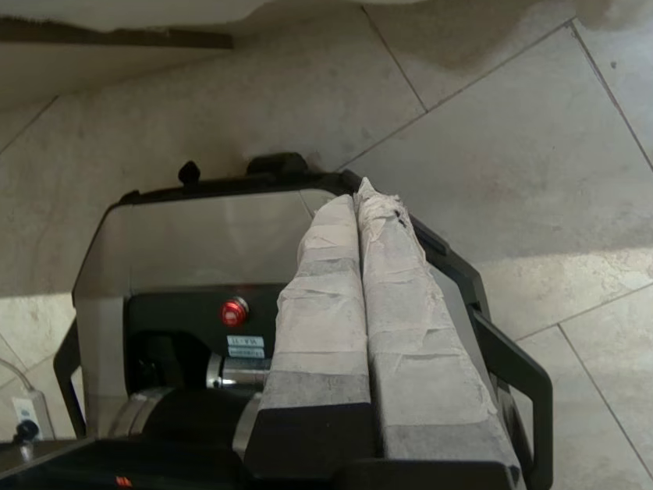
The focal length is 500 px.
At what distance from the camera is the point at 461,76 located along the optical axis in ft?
1.977

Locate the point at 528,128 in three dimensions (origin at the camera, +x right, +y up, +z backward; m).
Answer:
(0.241, 0.140, -0.604)

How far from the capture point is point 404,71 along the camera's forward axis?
2.024ft

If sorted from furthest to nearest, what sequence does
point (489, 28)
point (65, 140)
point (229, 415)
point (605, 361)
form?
point (65, 140) → point (605, 361) → point (489, 28) → point (229, 415)

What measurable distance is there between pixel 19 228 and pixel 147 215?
0.536 meters

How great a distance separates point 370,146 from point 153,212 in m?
0.299

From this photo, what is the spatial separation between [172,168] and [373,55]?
0.344 metres

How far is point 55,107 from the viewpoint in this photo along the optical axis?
2.519 ft

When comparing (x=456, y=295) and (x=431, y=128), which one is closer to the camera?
(x=456, y=295)

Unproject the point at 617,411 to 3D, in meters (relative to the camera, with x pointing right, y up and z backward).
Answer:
(0.400, -0.229, -0.701)

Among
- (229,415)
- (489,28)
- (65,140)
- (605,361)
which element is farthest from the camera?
(65,140)

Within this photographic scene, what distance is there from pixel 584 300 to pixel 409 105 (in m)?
0.339

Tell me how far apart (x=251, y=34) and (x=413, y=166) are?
0.273m

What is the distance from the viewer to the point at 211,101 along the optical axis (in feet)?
2.296

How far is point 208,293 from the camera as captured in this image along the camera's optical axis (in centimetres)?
51.1

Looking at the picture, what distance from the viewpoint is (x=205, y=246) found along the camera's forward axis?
0.494m

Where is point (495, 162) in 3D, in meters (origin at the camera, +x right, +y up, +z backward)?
(0.208, 0.102, -0.626)

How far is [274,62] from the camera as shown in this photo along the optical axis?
2.148 ft

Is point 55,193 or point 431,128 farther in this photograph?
point 55,193

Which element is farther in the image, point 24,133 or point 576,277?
point 24,133

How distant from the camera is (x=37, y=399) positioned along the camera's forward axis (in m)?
1.064

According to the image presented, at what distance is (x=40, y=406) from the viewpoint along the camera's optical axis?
107.1 centimetres

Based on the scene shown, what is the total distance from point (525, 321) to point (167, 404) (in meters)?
0.476
